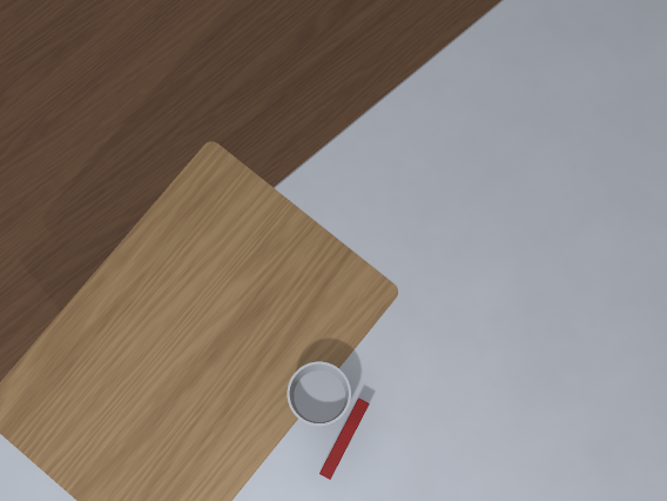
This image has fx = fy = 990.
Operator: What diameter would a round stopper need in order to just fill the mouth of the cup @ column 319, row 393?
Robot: ~5.5 centimetres
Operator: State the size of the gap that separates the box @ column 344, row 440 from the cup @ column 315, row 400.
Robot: ~0.5 centimetres
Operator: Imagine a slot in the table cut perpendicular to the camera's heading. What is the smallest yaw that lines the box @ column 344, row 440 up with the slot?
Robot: ~62 degrees
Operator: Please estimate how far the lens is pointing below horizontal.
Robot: ~79 degrees
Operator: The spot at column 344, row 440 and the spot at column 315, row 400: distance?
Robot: ~5.4 centimetres
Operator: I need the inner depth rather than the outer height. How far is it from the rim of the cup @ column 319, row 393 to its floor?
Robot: ~4.9 centimetres
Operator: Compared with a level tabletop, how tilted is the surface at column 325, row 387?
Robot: ~0 degrees
